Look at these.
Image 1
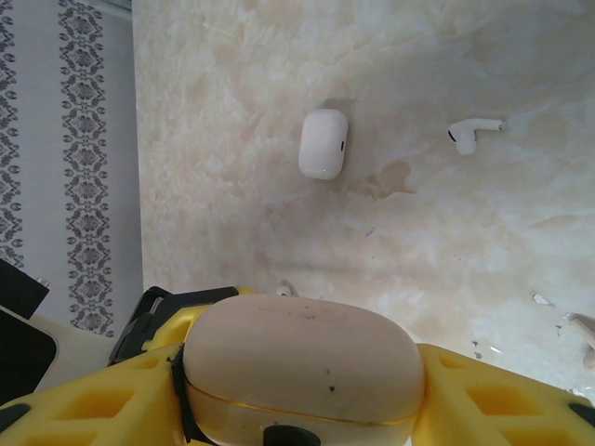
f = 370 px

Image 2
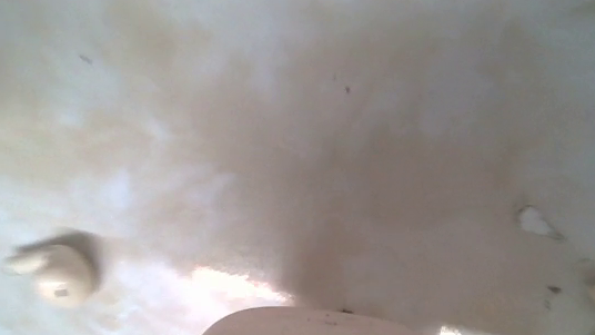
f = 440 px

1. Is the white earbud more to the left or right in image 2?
left
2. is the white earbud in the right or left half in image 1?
right
